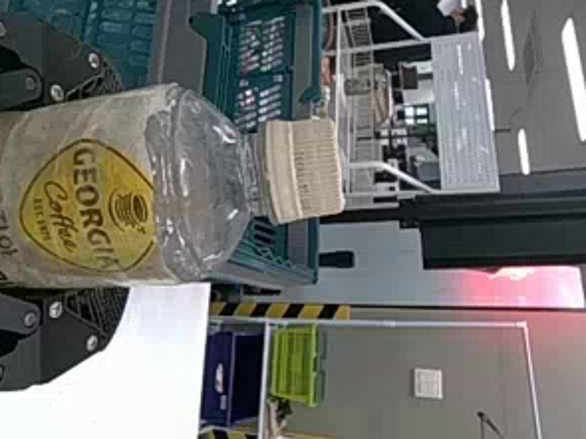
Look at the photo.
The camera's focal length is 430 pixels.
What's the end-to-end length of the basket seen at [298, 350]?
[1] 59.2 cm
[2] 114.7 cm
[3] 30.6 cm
[3] 30.6 cm
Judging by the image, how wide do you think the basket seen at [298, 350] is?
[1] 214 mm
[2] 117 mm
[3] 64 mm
[1] 214 mm
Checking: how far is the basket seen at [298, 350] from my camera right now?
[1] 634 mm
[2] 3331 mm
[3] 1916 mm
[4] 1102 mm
[3] 1916 mm
